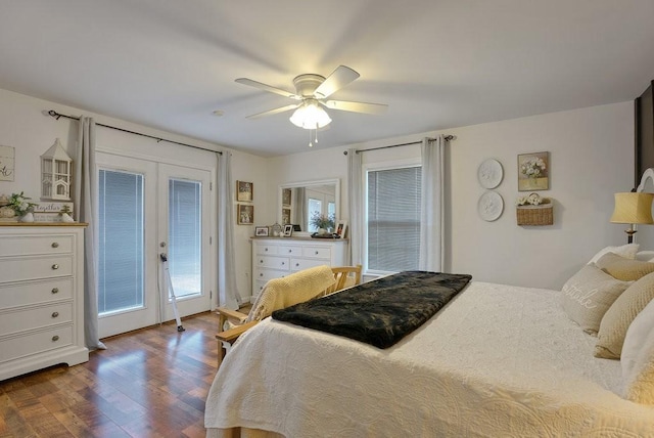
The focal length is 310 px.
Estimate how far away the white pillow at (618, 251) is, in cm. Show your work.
Edge pixels: (593, 256), (638, 250)
Physical span ≈ 32.2 cm
Span in the image = √((638 - 593)² + (256 - 250)²) = 45 px
Depth = focal length × physical span / span in the image = 310 × 32.2 / 45 = 221.8 cm
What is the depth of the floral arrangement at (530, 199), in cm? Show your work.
Edge pixels: (517, 199), (544, 199)
Physical span ≈ 29.0 cm
Span in the image = 544 - 517 = 27 px
Depth = focal length × physical span / span in the image = 310 × 29.0 / 27 = 333.0 cm
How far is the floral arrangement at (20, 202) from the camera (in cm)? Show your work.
Edge pixels: (13, 193), (32, 213)
Physical span ≈ 24.4 cm
Span in the image = √((32 - 13)² + (213 - 193)²) = 28 px
Depth = focal length × physical span / span in the image = 310 × 24.4 / 28 = 270.1 cm
